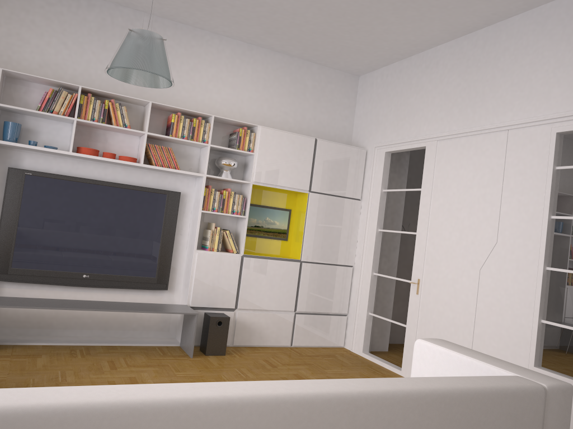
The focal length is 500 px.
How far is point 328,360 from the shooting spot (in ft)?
17.7

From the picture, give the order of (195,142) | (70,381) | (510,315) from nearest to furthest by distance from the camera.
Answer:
1. (70,381)
2. (510,315)
3. (195,142)

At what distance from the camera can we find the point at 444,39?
513 centimetres

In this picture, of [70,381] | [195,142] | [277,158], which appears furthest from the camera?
[277,158]

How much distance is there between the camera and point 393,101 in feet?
19.3

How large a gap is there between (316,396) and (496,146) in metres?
3.58

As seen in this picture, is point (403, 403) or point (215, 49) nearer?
point (403, 403)

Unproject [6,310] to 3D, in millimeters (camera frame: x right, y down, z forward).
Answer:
(-2674, 1018, 4747)

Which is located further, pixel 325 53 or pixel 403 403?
pixel 325 53

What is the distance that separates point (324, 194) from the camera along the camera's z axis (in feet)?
19.6

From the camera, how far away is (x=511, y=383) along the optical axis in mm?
1954

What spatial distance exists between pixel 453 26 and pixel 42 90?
160 inches

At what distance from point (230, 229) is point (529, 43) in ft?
11.6

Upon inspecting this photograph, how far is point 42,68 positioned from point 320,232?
345 centimetres

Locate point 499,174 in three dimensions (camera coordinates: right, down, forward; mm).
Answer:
(1872, -260, 4362)

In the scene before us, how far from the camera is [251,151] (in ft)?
18.3

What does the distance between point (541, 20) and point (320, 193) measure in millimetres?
2858

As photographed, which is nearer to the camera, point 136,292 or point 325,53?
point 136,292

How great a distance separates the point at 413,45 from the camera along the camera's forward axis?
538 cm

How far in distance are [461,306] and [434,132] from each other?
71.3 inches

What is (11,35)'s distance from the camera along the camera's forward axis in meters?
4.83

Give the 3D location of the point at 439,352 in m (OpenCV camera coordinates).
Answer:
(0.78, 0.76, 2.53)

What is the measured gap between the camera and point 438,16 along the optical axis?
15.2ft
